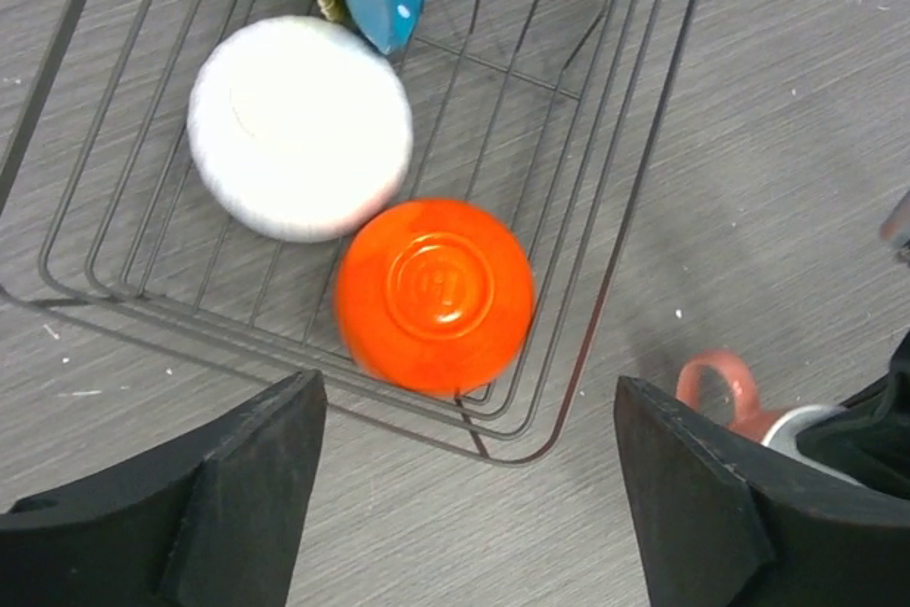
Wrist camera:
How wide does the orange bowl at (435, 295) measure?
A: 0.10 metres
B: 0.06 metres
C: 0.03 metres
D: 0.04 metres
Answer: A
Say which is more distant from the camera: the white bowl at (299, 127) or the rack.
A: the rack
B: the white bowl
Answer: A
